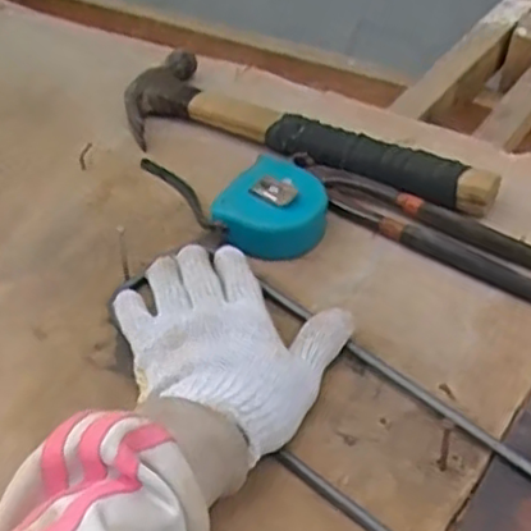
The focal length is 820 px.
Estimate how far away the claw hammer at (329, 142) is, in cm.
69.4
